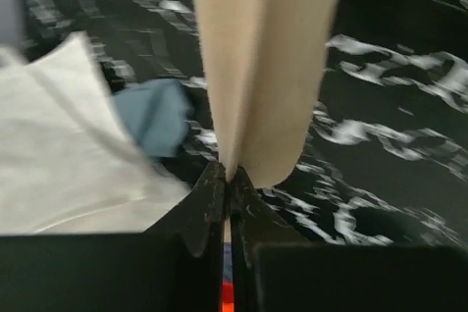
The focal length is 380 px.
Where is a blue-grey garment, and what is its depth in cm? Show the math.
Position in the image: (154, 108)
Opposite edges: (142, 84), (176, 152)
Size in the image = sqrt((176 - 142)^2 + (152 - 84)^2) = 76 px
Real size: about 8.1 cm
Depth = focal length * real size / size in the image = 380 * 8.1 / 76 = 40.5 cm
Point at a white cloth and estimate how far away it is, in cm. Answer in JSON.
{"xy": [28, 152], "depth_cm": 38.9}
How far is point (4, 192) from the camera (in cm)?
34.2
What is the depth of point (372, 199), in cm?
28.2
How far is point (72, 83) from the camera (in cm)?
46.1
